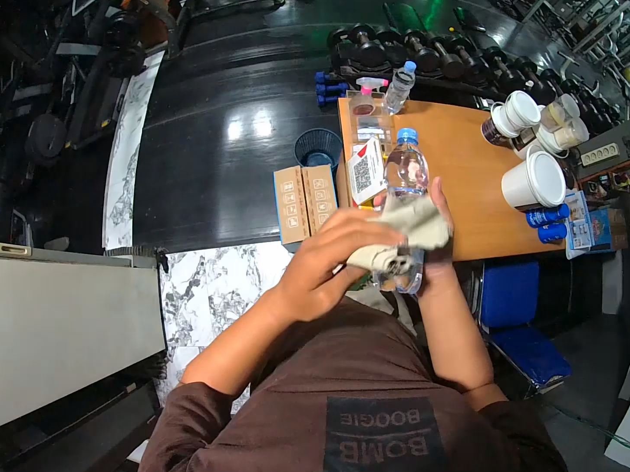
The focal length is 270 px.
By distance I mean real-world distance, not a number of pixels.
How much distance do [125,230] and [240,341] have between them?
6.076ft

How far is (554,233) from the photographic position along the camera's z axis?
2.310 ft

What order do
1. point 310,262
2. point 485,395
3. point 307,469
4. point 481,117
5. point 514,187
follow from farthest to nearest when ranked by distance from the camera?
point 481,117 > point 514,187 > point 485,395 > point 310,262 > point 307,469

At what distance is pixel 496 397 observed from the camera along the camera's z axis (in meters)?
0.279

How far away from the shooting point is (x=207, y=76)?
170.7 cm

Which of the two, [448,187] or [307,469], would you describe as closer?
[307,469]

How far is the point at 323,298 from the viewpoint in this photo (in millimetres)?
261

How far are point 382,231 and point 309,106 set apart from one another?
1660mm

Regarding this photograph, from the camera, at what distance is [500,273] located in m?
1.052

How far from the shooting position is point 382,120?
2.696 feet

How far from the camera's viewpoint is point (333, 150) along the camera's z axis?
5.014 feet

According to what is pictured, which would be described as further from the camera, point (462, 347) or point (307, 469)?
point (462, 347)

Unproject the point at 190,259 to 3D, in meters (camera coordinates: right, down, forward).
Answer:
(-0.783, 0.137, 1.549)

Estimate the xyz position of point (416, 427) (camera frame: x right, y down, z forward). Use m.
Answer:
(0.098, 0.187, 0.197)

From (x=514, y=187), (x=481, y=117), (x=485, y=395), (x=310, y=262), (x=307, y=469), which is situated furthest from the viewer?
(x=481, y=117)

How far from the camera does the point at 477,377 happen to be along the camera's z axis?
322mm

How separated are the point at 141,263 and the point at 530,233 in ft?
6.267

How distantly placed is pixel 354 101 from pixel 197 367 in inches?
31.90

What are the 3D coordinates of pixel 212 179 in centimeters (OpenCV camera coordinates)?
(-68.0, -37.9, 165.0)

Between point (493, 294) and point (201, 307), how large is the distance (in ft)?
5.322

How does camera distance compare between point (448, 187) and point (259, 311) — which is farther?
point (448, 187)

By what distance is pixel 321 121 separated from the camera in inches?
67.27

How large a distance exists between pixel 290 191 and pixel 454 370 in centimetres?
102.7
